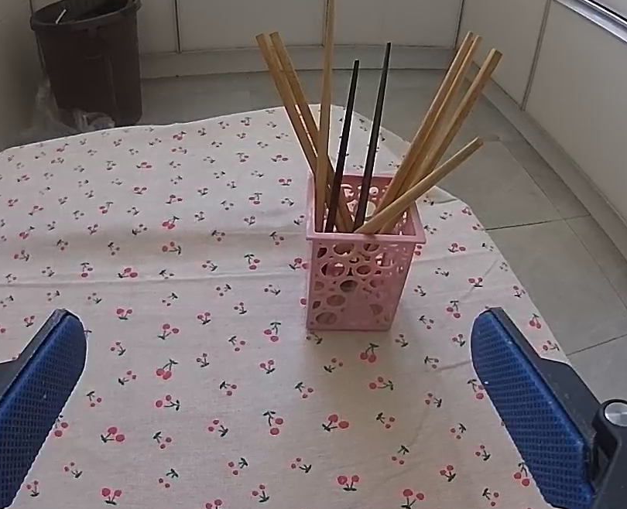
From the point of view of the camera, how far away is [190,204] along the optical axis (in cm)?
45.7

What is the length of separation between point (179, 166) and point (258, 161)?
0.087 meters

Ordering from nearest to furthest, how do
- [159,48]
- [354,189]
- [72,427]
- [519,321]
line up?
[72,427] < [354,189] < [519,321] < [159,48]

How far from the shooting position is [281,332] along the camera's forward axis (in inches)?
14.57

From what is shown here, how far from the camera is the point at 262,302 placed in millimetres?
390

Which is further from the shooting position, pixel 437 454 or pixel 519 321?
pixel 519 321

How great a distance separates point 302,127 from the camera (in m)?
0.333

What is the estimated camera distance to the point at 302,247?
435 millimetres

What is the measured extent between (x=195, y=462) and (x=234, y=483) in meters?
0.029

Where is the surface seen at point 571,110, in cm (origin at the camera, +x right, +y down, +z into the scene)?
(54.6, -28.0, 86.1)

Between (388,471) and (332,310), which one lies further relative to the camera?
(332,310)

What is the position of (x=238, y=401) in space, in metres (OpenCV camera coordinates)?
(-0.051, 0.105, 0.324)

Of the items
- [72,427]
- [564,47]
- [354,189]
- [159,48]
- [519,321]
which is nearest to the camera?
[72,427]

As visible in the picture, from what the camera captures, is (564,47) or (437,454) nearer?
(437,454)

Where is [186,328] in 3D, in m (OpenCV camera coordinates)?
(-0.099, 0.060, 0.365)

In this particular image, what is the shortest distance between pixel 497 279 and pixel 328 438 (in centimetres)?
21.7

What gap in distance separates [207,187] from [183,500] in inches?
12.19

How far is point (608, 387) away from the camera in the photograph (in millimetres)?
621

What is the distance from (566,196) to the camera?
0.951 metres

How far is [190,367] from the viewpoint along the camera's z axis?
341 mm

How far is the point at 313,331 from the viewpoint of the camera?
1.220ft

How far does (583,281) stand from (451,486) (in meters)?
0.640

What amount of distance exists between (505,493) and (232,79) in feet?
4.034
